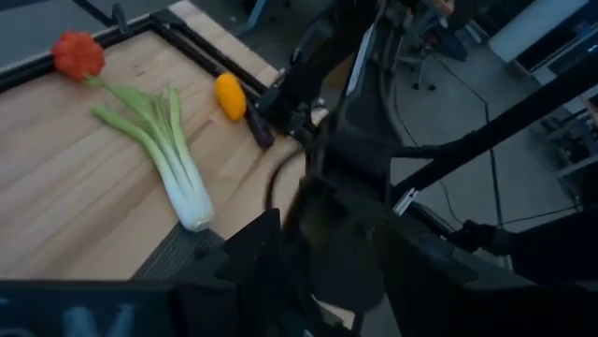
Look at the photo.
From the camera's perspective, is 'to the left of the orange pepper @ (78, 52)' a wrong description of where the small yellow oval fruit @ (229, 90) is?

yes

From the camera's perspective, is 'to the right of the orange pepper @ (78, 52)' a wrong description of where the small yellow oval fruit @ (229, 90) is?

no

